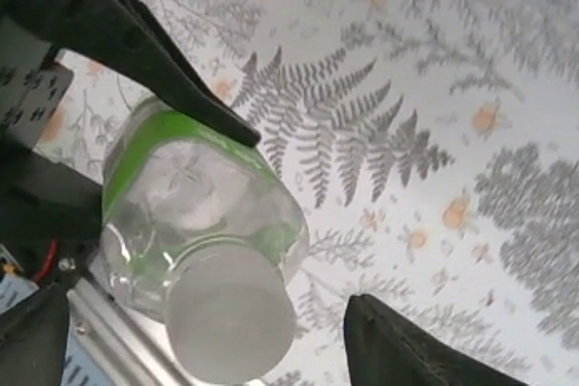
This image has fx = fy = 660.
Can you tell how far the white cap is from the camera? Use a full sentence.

The white cap has a depth from the camera of 6.3 in.

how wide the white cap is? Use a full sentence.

The breadth of the white cap is about 1.2 in.

